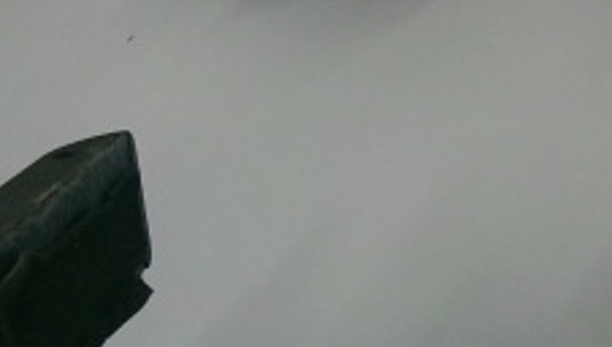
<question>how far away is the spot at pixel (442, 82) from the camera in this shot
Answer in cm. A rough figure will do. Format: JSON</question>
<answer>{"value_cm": 21}</answer>
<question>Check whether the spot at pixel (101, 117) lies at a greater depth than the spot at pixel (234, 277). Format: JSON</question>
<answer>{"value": true}</answer>
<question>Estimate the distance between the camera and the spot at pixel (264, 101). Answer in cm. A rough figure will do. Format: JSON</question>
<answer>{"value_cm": 24}</answer>
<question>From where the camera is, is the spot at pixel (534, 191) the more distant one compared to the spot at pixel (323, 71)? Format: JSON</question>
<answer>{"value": false}</answer>
